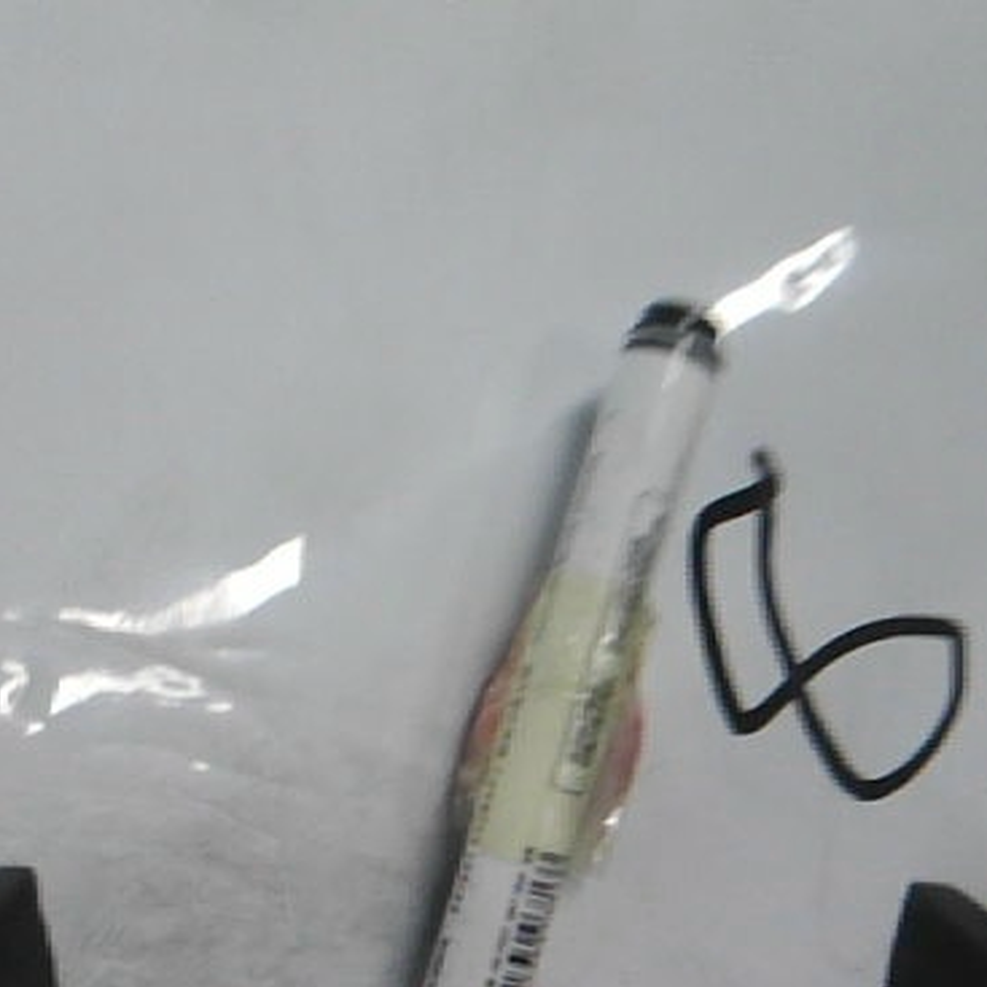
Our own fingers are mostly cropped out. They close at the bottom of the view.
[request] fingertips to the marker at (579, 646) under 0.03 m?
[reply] nope
